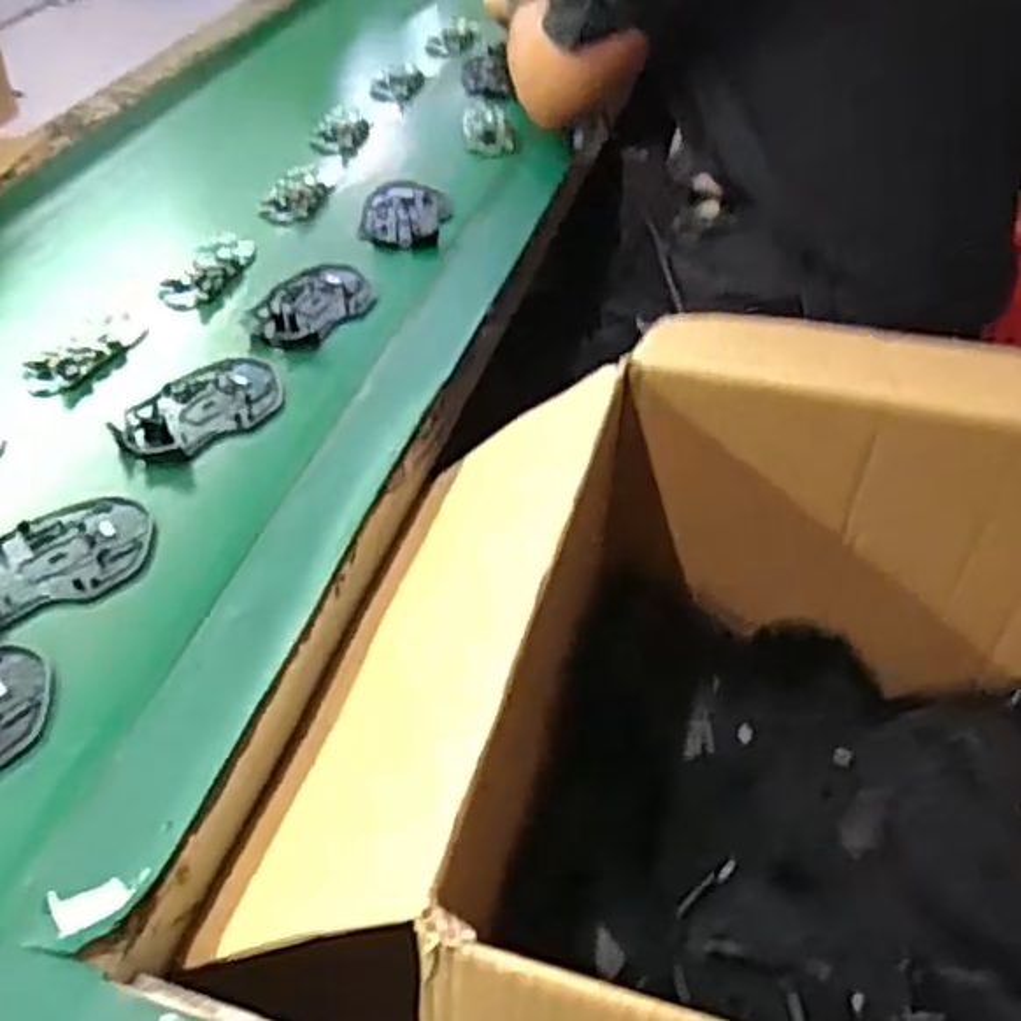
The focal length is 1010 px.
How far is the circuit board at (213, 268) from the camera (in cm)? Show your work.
Opposite edges: (171, 308), (249, 238)
True span ≈ 8.1 cm
Span in the image = √((249 - 171)² + (308 - 238)²) = 105 px
Distance from the camera = focal length · true span / span in the image = 1010 · 8.1 / 105 = 77.9 cm
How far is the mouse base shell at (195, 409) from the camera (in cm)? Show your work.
Opposite edges: (119, 448), (278, 374)
True span ≈ 11.4 cm
Span in the image = √((278 - 119)² + (448 - 374)²) = 175 px
Distance from the camera = focal length · true span / span in the image = 1010 · 11.4 / 175 = 65.8 cm
